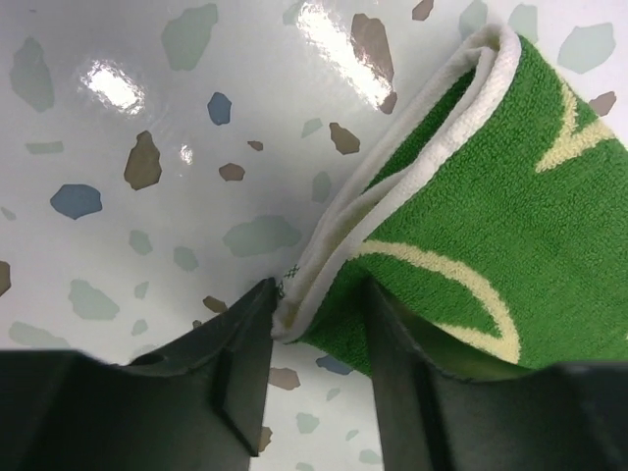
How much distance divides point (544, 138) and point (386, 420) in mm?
100

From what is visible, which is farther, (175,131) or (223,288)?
(223,288)

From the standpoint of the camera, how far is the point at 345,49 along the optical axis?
0.120 meters

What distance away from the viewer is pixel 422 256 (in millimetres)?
140

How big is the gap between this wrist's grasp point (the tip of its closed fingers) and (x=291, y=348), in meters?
0.035

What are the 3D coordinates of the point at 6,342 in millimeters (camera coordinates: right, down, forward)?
(-119, 38, 144)

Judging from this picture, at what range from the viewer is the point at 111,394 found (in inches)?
1.57

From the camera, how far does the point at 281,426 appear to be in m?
0.185

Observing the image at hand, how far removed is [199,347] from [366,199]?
72 mm

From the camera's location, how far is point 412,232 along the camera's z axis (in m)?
0.135

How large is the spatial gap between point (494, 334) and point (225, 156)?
5.07 inches

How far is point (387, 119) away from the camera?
0.132 metres

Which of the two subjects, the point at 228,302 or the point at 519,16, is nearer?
the point at 519,16

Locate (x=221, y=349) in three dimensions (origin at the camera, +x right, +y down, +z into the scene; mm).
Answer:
(-21, 22, 79)

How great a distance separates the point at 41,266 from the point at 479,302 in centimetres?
16.3

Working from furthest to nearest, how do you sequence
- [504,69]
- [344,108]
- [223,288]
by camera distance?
1. [223,288]
2. [344,108]
3. [504,69]

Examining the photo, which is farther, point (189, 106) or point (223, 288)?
point (223, 288)

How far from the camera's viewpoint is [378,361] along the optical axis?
0.107 m

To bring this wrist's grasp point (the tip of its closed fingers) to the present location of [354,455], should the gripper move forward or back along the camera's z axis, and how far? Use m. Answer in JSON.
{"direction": "forward", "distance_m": 0.053}

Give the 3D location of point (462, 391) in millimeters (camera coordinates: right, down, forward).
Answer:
(17, 18, 47)

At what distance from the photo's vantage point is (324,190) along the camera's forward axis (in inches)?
5.47

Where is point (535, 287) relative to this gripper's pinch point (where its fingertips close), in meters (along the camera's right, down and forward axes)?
(0.087, 0.001, 0.005)

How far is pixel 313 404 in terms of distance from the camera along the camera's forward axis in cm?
18.2

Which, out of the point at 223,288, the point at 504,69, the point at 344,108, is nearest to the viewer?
the point at 504,69

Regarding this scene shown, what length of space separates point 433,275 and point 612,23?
0.344ft

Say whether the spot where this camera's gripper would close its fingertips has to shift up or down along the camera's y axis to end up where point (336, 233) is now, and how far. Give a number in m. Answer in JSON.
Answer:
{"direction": "up", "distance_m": 0.021}

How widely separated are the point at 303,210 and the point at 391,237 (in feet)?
0.108
